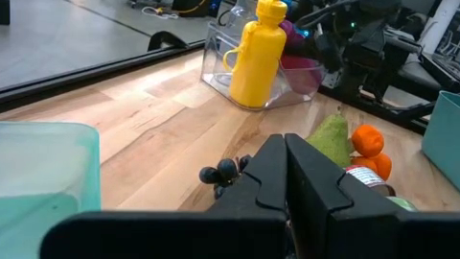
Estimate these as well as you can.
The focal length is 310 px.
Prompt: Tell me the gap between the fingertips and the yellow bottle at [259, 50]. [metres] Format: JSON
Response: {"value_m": 0.393}

